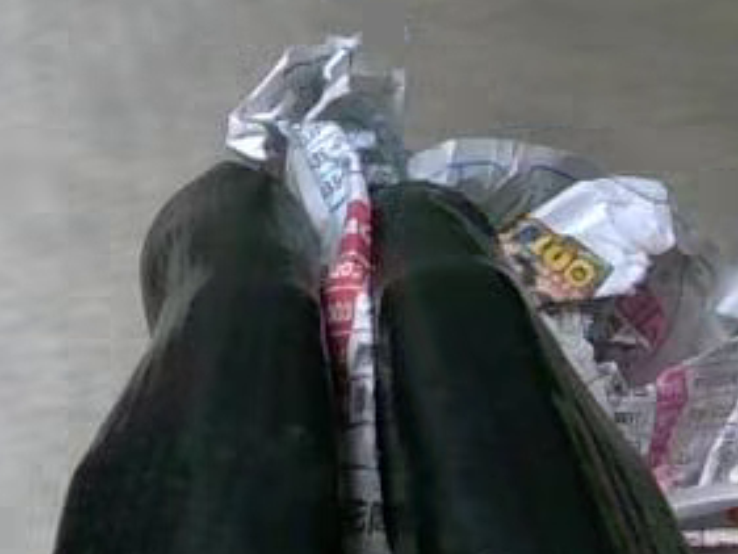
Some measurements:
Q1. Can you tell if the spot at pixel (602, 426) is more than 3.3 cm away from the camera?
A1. yes

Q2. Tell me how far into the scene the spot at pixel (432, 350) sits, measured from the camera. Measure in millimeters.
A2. 66 mm

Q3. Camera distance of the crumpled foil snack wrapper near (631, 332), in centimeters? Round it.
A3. 11 cm

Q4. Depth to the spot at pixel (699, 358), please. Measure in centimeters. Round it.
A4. 11 cm

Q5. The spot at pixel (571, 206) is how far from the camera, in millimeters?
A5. 106 mm

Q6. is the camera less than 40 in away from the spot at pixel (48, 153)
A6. yes

